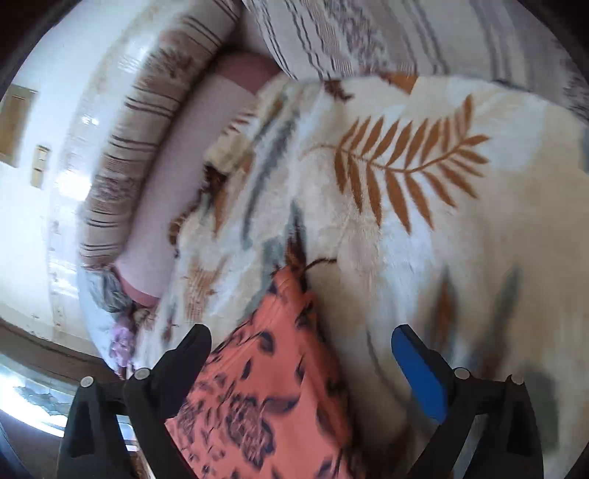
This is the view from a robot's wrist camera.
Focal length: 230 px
Query: What distance separates the blanket @ [405, 240] from the camera? In centimeters, please.
Result: 13.2
Query: Is the spot at [143, 115] in excess of 50 centimetres from the lens? (Y/N)
Result: N
Query: The spot at [431, 202] closer than the spot at [280, 88]? (Y/N)
Result: Y
Query: More than 10 centimetres between the camera and the spot at [329, 217]? (Y/N)
Result: Y
Query: Work out whether the spot at [163, 123] or the spot at [437, 354] is the more distant one.
Result: spot at [163, 123]
Query: Check whether the distance from the camera to the spot at [469, 266] exceeds 14 centimetres. (Y/N)
Result: N
